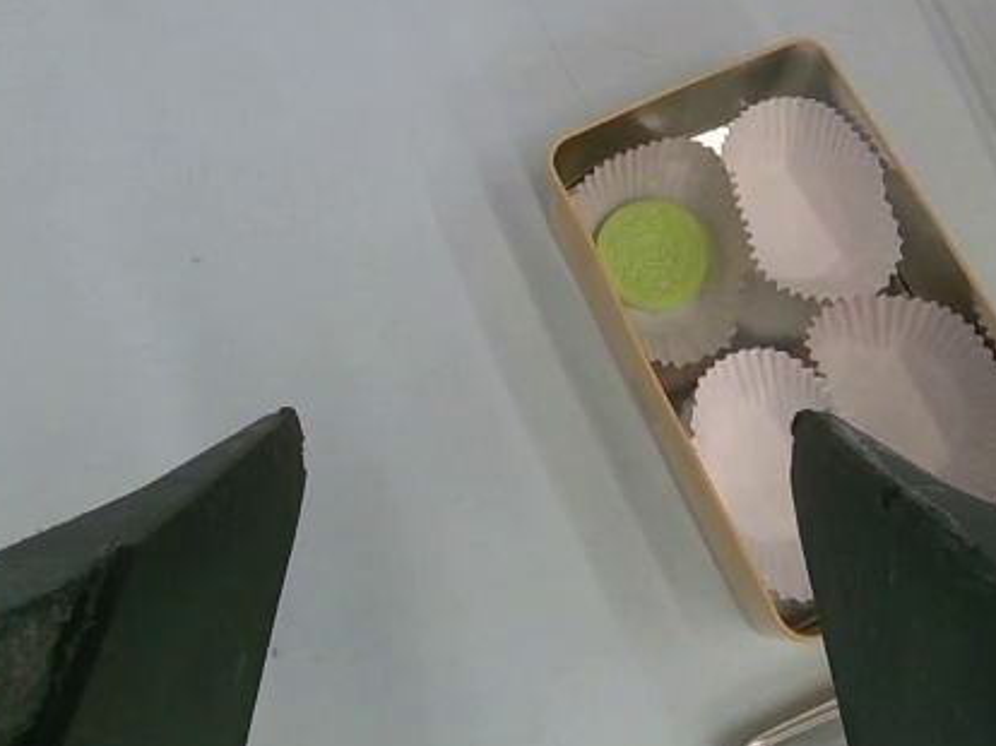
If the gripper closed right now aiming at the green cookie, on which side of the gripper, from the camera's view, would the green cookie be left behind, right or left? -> Right.
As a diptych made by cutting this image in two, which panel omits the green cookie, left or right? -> Left.
